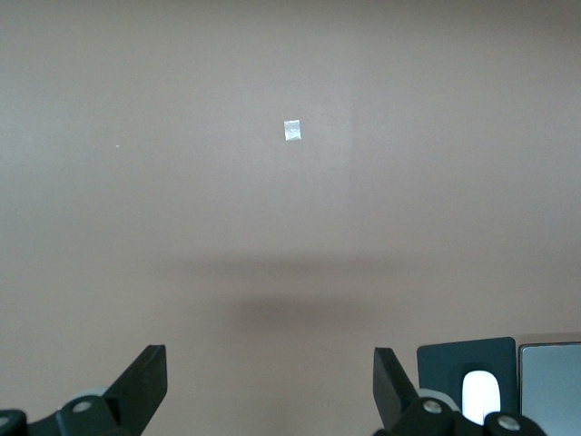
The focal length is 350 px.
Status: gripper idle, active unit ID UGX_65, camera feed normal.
Input: Say the depth of the mouse at <481, 395>. In cm, please.
Output: 56.7
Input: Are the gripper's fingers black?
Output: Yes, they are black.
Input: From the camera, how far is the spot at pixel <22, 157>? In cm, please.
Output: 56.2
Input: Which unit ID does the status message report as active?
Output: The active unit ID is UGX_65.
Input: Depth estimate for the spot at pixel <451, 292>, please. In cm, please.
Output: 56.8
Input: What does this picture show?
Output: A plain beige-grey surface with a small pale square on it, two black gripper fingers at the bottom edge, and a white mouse on a dark pad beside a grey, dark-edged flat object at the lower right.
